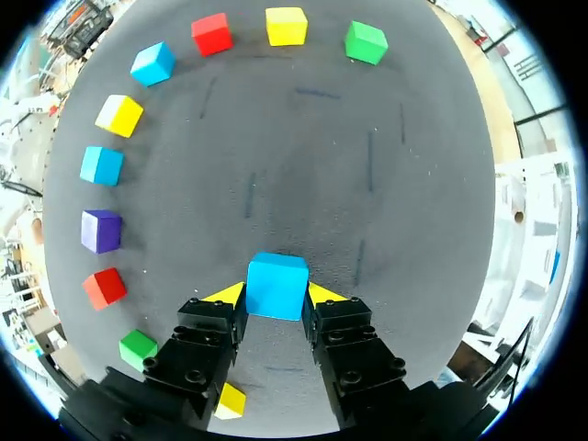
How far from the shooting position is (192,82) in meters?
0.127

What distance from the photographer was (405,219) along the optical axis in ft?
0.415

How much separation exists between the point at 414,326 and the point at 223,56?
0.304 metres

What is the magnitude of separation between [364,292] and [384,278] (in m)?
0.019

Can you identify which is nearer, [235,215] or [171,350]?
[171,350]

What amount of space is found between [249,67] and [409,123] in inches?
5.59

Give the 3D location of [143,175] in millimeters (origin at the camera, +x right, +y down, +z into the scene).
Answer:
(-114, -32, 129)

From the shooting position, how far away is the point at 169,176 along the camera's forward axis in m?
0.128

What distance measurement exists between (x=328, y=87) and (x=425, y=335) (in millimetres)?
250

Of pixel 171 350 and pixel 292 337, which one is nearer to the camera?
pixel 171 350

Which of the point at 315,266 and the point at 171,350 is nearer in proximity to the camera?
the point at 171,350

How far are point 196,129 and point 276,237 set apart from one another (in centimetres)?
10.1

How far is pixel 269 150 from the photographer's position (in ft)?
0.417

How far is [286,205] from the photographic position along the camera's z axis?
128 mm

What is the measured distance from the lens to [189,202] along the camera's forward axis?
0.128 m

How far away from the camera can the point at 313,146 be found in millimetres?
127

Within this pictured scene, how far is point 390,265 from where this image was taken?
0.417 ft

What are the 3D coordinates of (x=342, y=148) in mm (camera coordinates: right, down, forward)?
(43, -46, 127)

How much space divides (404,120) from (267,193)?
0.129m

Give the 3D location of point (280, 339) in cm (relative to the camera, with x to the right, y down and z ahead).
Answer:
(-0.1, 9.8, 12.9)

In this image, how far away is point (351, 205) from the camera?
0.417 ft
